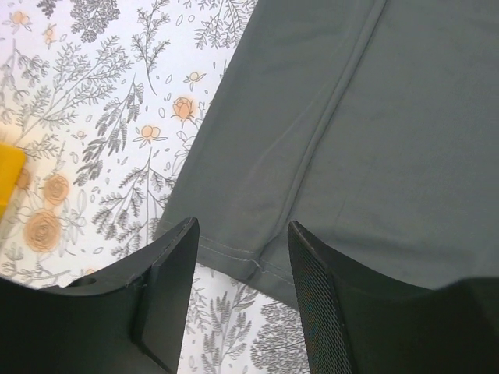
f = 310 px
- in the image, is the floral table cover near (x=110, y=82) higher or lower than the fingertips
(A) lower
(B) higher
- B
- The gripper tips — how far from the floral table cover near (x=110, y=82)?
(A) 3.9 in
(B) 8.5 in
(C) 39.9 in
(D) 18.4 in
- B
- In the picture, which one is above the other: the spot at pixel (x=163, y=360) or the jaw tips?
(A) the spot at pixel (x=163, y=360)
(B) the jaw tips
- B
